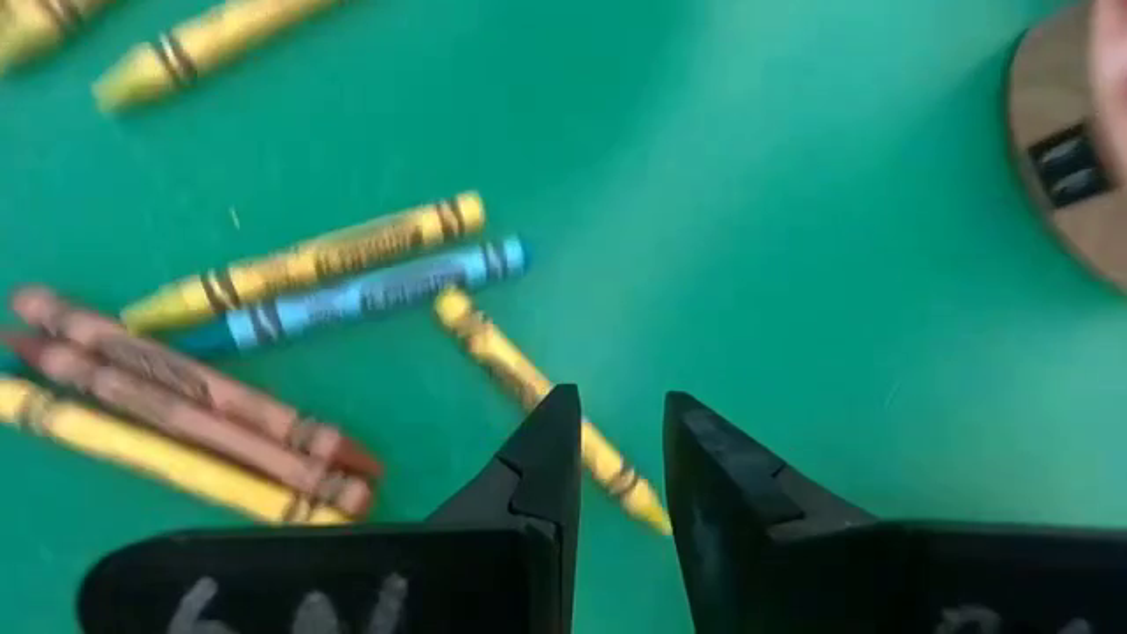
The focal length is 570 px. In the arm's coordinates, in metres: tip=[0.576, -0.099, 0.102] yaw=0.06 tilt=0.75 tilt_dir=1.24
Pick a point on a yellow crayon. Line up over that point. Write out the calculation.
Yellow crayon: at (513, 372)
Going straight down, the gripper lands at: (521, 452)
Offset right in the picture ≈ -0.006 m
Offset up in the picture ≈ 0.023 m
Picture right, in the arm's axes = (cos(yaw), sin(yaw)) = (cos(0.06), sin(0.06)) = (0.998, 0.060)
Picture up, in the arm's axes = (-sin(yaw), cos(yaw)) = (-0.060, 0.998)
Move = offset right * picture right + offset up * picture up = -0.006 * (0.998, 0.060) + 0.023 * (-0.060, 0.998) = (-0.007, 0.023) m
Target = tip + move = (0.576, -0.099) + (-0.007, 0.023) = (0.569, -0.076) m
Length of the move = sqrt((-0.007)^2 + 0.023^2) = 0.024 m
Lined up before the move (within 0.02 m)? 0.024 >= 0.02, so no
